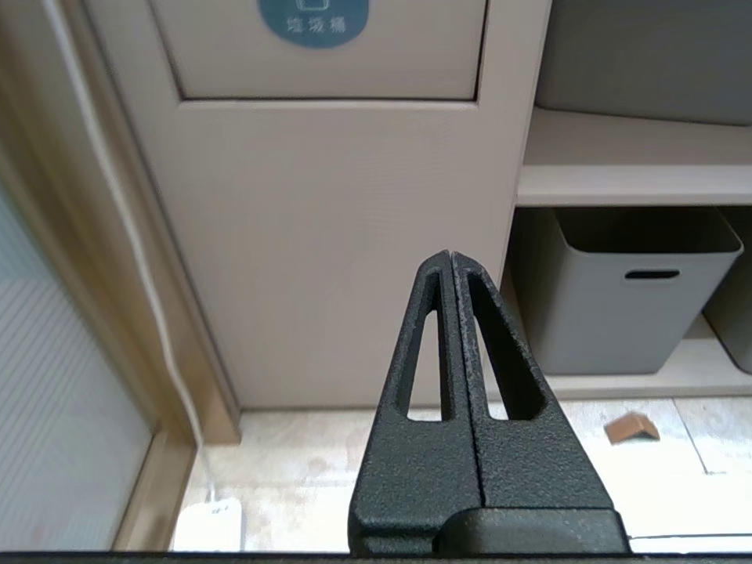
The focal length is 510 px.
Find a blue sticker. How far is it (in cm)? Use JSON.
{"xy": [317, 24], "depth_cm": 46.5}
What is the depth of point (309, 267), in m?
0.657
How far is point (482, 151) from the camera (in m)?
0.552
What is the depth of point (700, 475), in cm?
81.7
